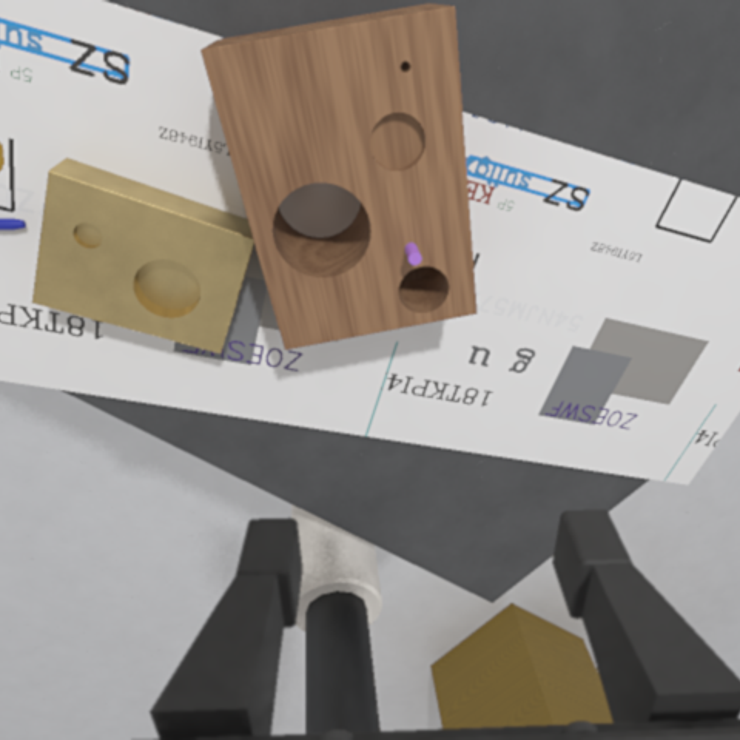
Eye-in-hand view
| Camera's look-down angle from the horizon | 57° |
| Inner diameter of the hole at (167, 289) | 4 cm |
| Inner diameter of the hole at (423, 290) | 3 cm |
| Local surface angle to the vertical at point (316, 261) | 0° |
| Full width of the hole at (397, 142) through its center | 3 cm |
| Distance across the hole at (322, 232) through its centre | 5 cm |
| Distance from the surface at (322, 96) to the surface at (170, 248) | 13 cm |
